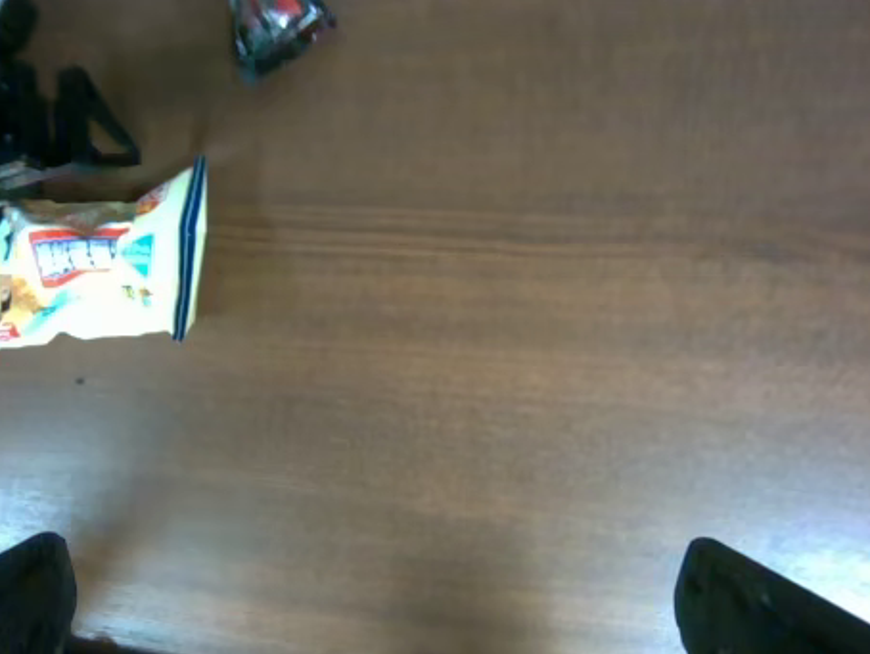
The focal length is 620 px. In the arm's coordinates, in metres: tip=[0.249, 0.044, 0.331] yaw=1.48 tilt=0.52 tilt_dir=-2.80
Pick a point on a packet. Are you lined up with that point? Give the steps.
Packet: pixel (91, 267)
Where the gripper would land: (491, 411)
Error right in the picture: about -0.283 m
Error up in the picture: about 0.101 m
Picture right, in the arm's axes = (cos(yaw), sin(yaw)) = (cos(1.48), sin(1.48)) = (0.091, 0.996)
Picture up, in the arm's axes = (-sin(yaw), cos(yaw)) = (-0.996, 0.091)
Move = error right * picture right + error up * picture up = -0.283 * (0.091, 0.996) + 0.101 * (-0.996, 0.091) = (-0.126, -0.273) m
Target = tip + move = (0.249, 0.044) + (-0.126, -0.273) = (0.123, -0.229) m
Length of the move = sqrt((-0.126)^2 + (-0.273)^2) = 0.301 m
Lined up (within 0.02 m)? 0.301 >= 0.02, so no
